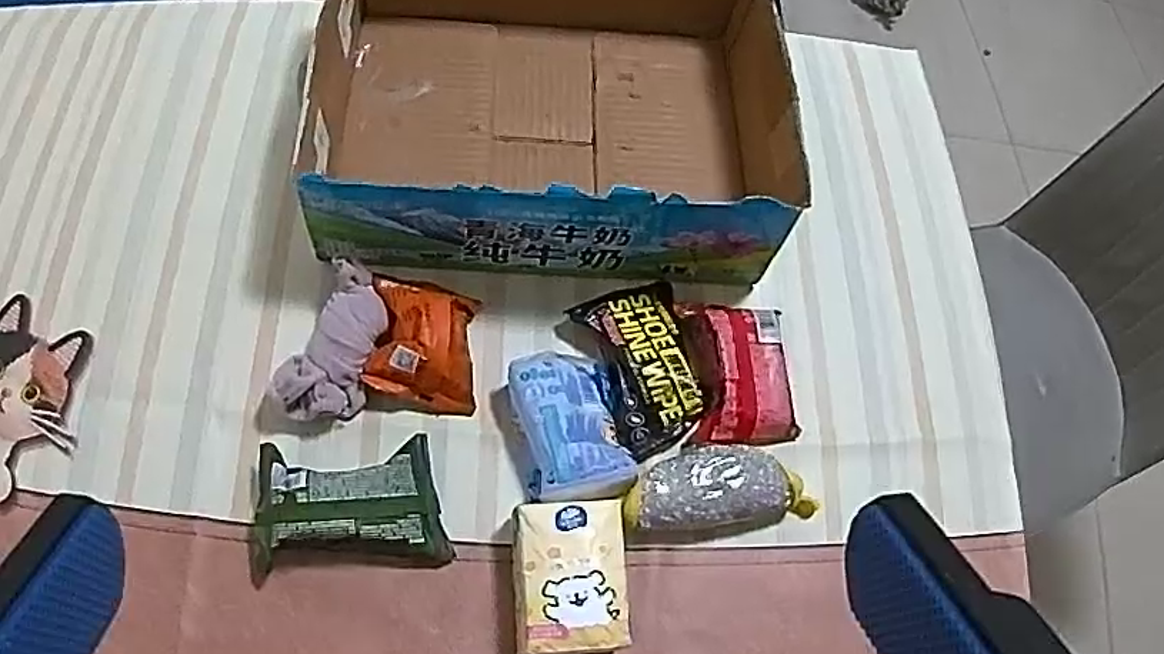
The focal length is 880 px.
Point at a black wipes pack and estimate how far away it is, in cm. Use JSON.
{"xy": [650, 371], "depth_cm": 49.2}
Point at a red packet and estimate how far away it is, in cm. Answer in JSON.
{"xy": [739, 376], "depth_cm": 48.4}
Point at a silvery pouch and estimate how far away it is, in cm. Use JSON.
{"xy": [711, 489], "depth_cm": 46.1}
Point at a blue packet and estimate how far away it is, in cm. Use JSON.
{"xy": [562, 441], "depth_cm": 46.9}
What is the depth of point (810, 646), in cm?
42.9
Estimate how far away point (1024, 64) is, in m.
1.685
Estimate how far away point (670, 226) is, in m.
0.476
